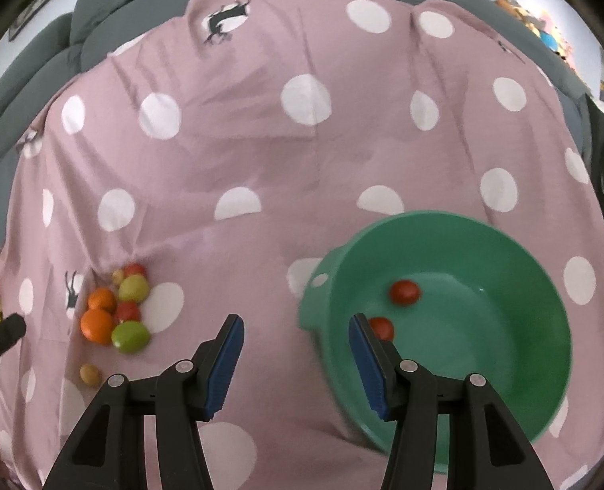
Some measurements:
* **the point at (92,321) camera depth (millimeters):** 185
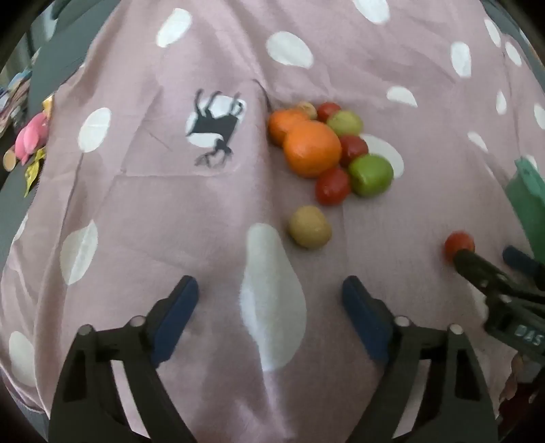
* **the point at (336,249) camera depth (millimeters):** 129
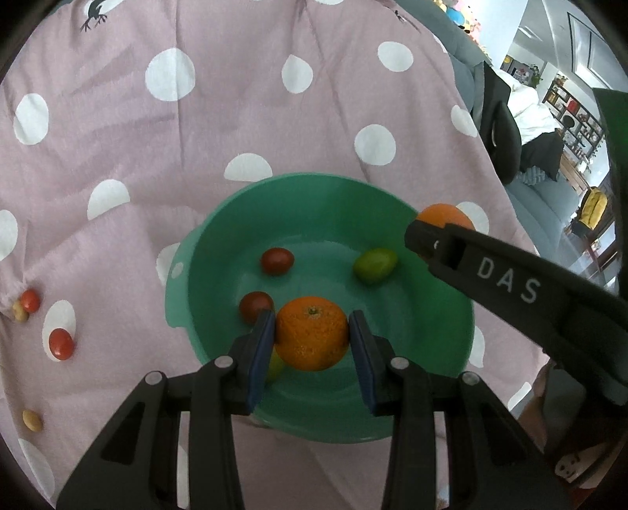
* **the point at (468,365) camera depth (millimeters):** 223
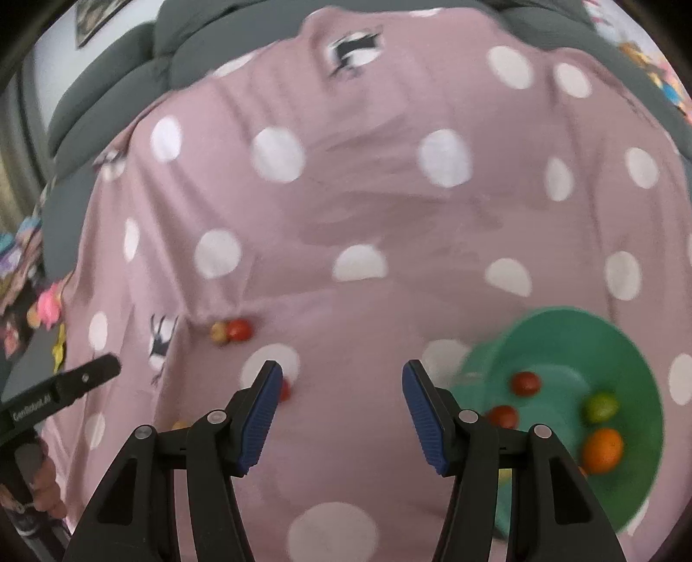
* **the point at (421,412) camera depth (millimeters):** 86
